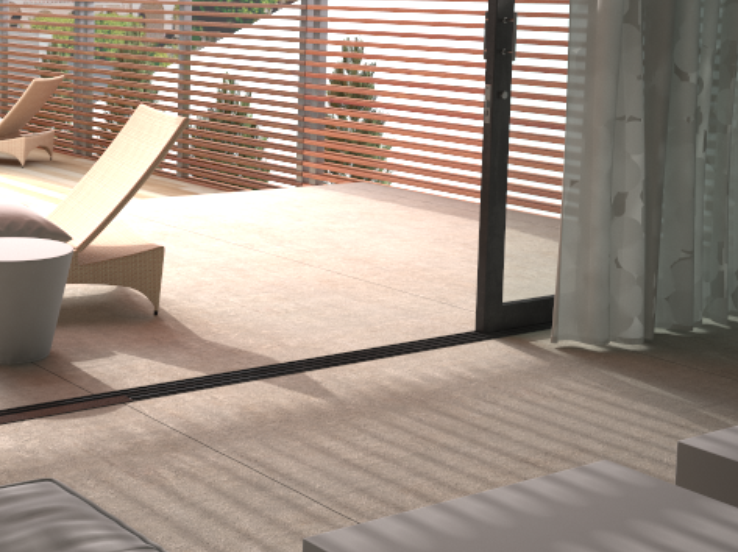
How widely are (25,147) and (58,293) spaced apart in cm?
783

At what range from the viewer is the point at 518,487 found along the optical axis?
3165mm

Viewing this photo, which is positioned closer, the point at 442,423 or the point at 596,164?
the point at 442,423

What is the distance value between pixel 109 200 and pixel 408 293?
147 centimetres

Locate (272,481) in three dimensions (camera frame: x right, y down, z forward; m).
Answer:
(-0.27, 0.56, 3.84)

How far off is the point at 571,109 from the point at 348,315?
1313 millimetres

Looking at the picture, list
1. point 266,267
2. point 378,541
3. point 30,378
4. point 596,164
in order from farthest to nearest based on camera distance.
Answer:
point 266,267 → point 596,164 → point 30,378 → point 378,541

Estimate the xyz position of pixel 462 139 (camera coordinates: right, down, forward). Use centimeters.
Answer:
(62, -91, 922)

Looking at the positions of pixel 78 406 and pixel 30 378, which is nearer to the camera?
pixel 78 406

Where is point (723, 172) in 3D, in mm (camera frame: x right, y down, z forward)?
(1434, -431, 5774)

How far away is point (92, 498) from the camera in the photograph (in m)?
3.64

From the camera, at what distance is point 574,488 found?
10.4ft

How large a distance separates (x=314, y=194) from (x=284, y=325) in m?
3.76

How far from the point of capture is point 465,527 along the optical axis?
291 centimetres

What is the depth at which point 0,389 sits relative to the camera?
4.61 metres

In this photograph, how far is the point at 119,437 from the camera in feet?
13.5

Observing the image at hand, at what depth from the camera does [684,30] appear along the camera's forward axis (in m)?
5.45

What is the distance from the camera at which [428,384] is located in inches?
191

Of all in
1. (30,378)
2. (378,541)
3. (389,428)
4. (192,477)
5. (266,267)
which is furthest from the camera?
(266,267)

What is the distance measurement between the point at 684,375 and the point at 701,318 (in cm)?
74

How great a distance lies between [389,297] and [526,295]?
0.77 m

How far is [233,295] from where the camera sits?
618cm

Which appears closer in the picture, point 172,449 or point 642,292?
point 172,449
